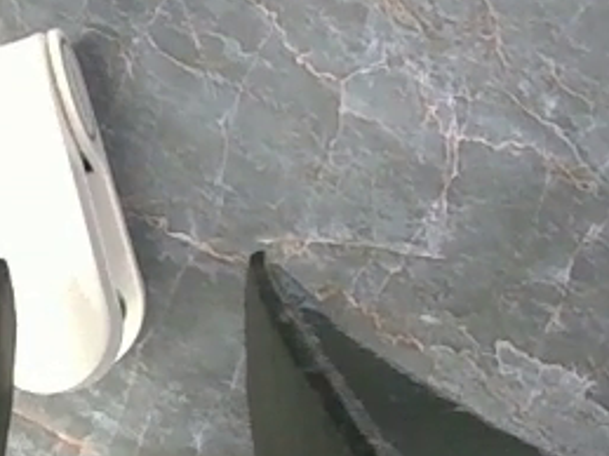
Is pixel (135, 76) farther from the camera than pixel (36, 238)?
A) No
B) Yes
B)

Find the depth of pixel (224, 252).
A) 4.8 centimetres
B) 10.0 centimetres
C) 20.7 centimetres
C)

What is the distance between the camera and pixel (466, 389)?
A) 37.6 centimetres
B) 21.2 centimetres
B)

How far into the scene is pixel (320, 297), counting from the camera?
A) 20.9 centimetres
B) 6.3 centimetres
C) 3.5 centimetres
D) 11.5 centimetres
A)

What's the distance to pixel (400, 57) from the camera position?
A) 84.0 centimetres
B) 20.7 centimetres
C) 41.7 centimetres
B)

